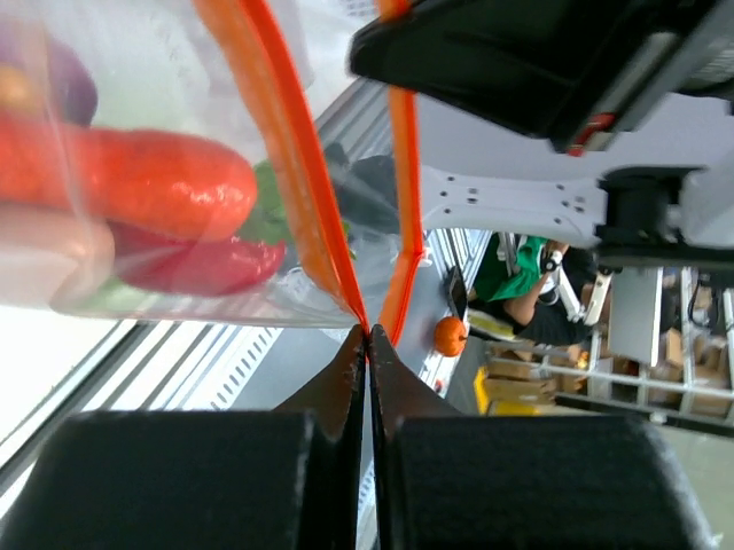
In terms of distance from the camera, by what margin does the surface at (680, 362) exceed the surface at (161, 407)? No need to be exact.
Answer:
2.93 metres.
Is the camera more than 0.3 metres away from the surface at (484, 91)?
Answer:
No.
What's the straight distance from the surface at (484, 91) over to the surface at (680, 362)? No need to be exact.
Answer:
3.99 metres.
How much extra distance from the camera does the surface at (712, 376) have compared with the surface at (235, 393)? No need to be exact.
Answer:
2.86 metres.
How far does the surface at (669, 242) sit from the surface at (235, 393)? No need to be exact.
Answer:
0.44 metres.
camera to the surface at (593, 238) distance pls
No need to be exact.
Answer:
0.41 metres.
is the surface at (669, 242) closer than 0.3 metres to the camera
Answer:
No.
